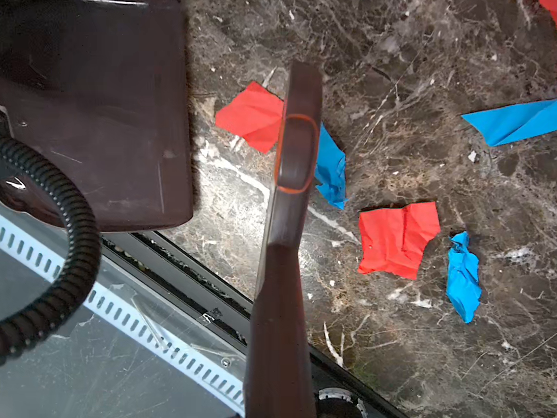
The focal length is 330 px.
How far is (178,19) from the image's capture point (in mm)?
280

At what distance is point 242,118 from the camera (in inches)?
11.64

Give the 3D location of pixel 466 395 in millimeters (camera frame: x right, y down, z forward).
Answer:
(205, 191, 343)

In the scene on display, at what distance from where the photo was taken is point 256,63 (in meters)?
0.284

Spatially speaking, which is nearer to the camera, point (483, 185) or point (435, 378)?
point (483, 185)

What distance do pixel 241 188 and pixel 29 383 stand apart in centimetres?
38.2

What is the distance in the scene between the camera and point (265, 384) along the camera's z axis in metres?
0.088

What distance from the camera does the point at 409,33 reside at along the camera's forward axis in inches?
10.47

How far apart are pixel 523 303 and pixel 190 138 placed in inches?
13.56

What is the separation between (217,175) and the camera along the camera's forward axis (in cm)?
31.2

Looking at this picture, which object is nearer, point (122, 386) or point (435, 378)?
point (435, 378)

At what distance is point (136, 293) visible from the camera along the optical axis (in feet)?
1.150

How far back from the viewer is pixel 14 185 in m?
0.269

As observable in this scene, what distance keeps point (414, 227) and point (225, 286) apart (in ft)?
0.632

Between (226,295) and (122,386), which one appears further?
(122,386)

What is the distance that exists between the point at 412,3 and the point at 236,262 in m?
0.249

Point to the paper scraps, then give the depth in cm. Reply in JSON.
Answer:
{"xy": [396, 239], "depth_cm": 29.7}

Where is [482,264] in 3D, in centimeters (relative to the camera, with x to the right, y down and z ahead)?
(18.9, 5.0, 30.5)
